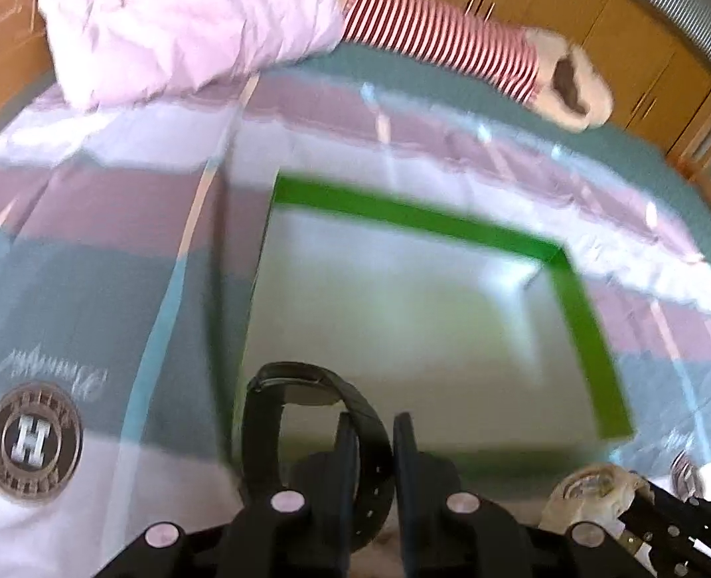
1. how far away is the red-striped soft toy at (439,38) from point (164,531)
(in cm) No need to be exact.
105
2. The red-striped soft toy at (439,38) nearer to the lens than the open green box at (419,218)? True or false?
false
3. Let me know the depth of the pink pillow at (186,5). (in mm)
427
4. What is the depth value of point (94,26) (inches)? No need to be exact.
15
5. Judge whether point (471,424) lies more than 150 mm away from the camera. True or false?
true
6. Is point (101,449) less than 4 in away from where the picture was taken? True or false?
false
